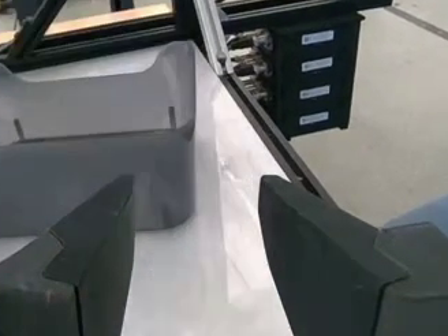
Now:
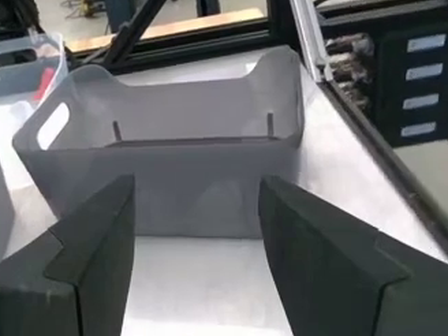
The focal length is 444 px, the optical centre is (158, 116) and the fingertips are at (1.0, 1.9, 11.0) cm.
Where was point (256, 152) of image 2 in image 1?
[152, 145]
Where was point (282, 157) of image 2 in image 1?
[177, 149]
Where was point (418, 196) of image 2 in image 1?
[306, 179]
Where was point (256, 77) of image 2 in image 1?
[157, 71]
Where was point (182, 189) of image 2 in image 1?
[81, 185]
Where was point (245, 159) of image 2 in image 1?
[142, 152]
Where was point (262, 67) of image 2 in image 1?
[163, 61]
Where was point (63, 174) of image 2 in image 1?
out of view
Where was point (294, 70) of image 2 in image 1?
[191, 63]
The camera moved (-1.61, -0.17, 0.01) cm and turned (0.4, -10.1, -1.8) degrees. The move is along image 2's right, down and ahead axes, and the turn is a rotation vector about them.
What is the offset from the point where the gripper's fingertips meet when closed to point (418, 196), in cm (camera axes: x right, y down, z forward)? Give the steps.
In image 1: (306, 179)
Lens distortion: small, but the shift is too small to rely on once the turn is undone
Depth ≈ 30.8 cm
Right of the camera ≈ 18.3 cm
Down from the camera ≈ 5.6 cm
Offset = (right, down, depth) − fingertips = (18.3, 5.6, 30.8) − (1.0, 1.9, 11.0) = (17.3, 3.7, 19.8) cm
Between the fingers? no
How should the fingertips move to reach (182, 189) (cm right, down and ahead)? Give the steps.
In image 1: (81, 185)
Lens distortion: small
With the camera's turn undone = (81, 185) rotated by (-0.4, 10.1, 1.8) degrees = (158, 186)
Shift in x = 158 − 182 = -24 px
Pixels from centre = 158 − 158 = 0 px
Depth = (focal length × move right − pixels from centre × move ahead) / shift = (444 × (-1.61) − 0 × 0.01) / (-24) = (-714.84 − 0) / (-24) = -714.84 / (-24) = 29.8 cm
Right of the camera = (x − centre x) × depth / focal length = (182 − 158) × 29.8 / 444 = 1.6 cm
Down from the camera = (y − centre y) × depth / focal length = (189 − 116) × 29.8 / 444 = 4.9 cm
Offset = (right, down, depth) − fingertips = (1.6, 4.9, 29.8) − (1.0, 1.9, 11.0) = (0.6, 3.0, 18.8) cm
Between the fingers? no
